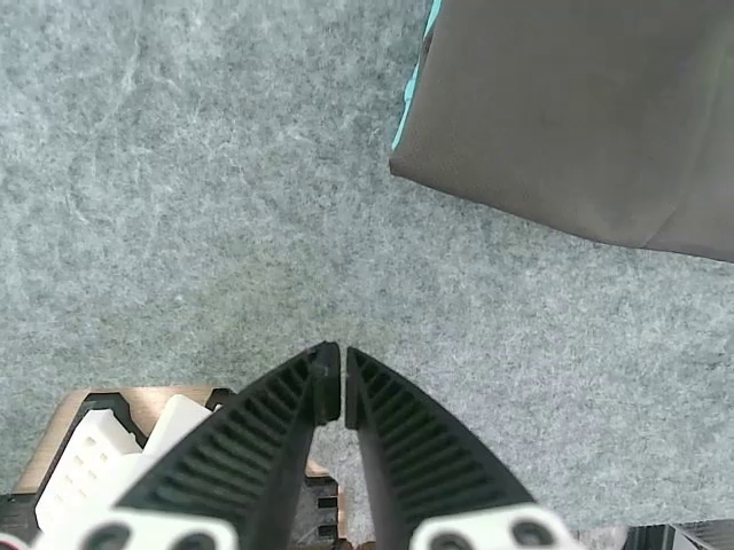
<question>So how far away from us is pixel (213, 405) in this picture? In cm, please. No need to be exact. Tell me briefly.</question>
<answer>The photo places pixel (213, 405) at a depth of 24 centimeters.</answer>
<question>Estimate the depth separation of pixel (640, 84) relative to pixel (276, 395). In cm, please. No need to be exact. Answer in a sentence.</question>
<answer>From the camera, pixel (640, 84) is more distant than pixel (276, 395) by 8 centimeters.</answer>
<question>Looking at this photo, what's the depth of pixel (537, 458)? In cm, please. No need to be exact. Tell me briefly.</question>
<answer>Looking through the camera, pixel (537, 458) is about 27 centimeters away.</answer>
<question>Looking at this photo, what's the depth of pixel (155, 435)? In cm, please. No need to be exact. Tell me briefly.</question>
<answer>Pixel (155, 435) is at a depth of 20 centimeters.</answer>
<question>What's the straight distance from pixel (63, 118) over to pixel (213, 405)? In cm, please. No need to be exact. Answer in a sentence.</question>
<answer>The direct distance between pixel (63, 118) and pixel (213, 405) works out to 14 centimeters.</answer>
